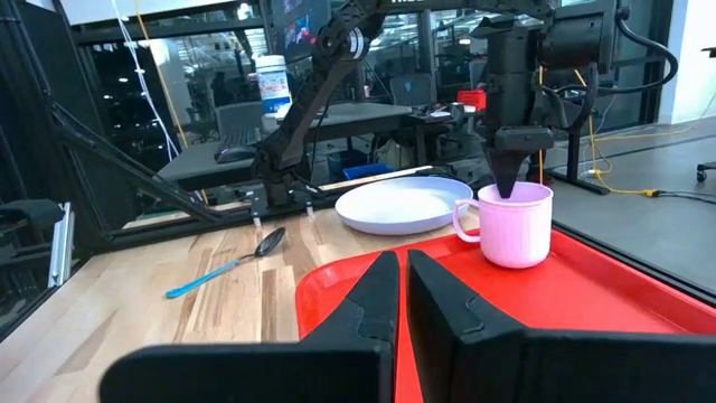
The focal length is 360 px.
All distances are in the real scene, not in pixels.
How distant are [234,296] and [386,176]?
1.850 ft

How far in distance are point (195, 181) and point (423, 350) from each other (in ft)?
3.76

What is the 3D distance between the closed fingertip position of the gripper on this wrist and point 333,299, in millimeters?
355

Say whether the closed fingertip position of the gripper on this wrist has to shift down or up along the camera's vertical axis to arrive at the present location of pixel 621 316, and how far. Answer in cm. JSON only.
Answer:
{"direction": "down", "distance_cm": 9.4}

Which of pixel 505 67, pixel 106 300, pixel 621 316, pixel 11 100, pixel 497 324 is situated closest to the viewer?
pixel 497 324

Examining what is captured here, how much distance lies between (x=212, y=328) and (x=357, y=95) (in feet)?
5.19

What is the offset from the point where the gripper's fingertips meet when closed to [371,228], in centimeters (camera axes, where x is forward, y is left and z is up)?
(49.6, -0.2, -2.7)

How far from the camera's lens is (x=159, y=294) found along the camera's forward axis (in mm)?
519

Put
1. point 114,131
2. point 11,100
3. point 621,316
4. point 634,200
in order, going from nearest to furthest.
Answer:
point 621,316 → point 11,100 → point 634,200 → point 114,131

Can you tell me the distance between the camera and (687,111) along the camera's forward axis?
183.99 inches

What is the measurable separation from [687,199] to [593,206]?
686 mm

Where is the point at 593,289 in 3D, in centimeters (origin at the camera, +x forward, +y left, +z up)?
(39.9, -25.3, -9.7)

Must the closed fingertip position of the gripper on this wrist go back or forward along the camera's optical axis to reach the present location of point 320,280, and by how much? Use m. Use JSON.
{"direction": "forward", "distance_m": 0.361}

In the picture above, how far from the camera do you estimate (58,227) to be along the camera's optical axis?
2.130 feet

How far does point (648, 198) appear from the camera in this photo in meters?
3.00

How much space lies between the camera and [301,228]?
69.0cm

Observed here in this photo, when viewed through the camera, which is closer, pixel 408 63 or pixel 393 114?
pixel 393 114

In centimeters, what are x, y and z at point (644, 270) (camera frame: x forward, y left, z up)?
(39.5, -30.7, -7.5)

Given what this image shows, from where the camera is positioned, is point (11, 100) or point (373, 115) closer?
point (11, 100)

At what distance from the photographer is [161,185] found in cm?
73.3

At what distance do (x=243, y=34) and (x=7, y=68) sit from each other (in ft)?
13.40

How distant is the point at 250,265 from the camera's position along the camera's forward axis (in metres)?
0.57

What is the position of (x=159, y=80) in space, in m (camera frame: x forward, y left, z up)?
(4.034, 2.294, 1.357)

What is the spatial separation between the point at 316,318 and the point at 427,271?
0.35 meters

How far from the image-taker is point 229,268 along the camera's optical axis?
0.57 m

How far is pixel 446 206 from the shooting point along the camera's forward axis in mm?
686

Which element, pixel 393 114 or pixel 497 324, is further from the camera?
pixel 393 114
